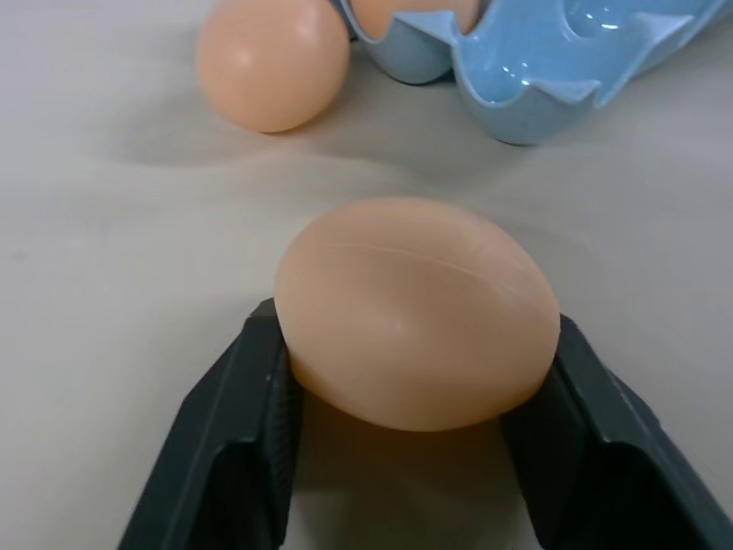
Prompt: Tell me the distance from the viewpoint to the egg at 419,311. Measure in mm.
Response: about 67 mm

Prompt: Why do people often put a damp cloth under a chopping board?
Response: It keeps the board from sliding around while they cut.

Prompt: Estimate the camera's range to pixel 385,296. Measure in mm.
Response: about 67 mm

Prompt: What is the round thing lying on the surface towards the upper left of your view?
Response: It's an egg, or something made to look like one.

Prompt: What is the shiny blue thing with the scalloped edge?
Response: It's an egg tray with rounded cups.

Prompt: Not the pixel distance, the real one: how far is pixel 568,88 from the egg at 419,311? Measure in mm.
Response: about 80 mm

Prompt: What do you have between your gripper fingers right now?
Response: I'm holding a light brown egg, which looks like it may be a toy one.

